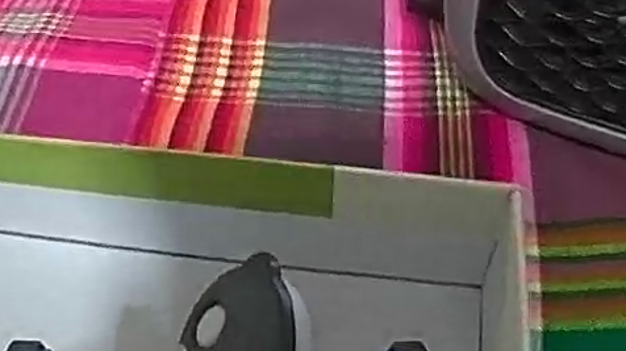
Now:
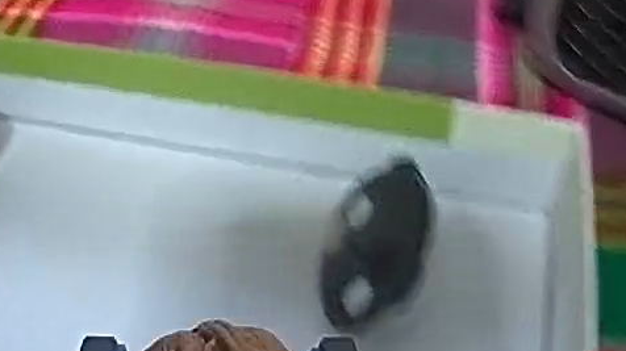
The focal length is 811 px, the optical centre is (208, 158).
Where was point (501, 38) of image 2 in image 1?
[416, 39]
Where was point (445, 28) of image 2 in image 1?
[342, 32]
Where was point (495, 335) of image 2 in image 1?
out of view
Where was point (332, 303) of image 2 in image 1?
out of view
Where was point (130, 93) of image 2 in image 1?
out of view
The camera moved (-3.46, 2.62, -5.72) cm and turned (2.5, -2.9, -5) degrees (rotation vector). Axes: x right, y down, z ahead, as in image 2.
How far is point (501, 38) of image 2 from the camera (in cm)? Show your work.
In image 1: (416, 39)
Lens distortion: too large to triangulate
Depth ≈ 29.3 cm
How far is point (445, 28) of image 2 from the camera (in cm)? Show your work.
In image 1: (342, 32)
Lens distortion: too large to triangulate
Depth ≈ 30.0 cm
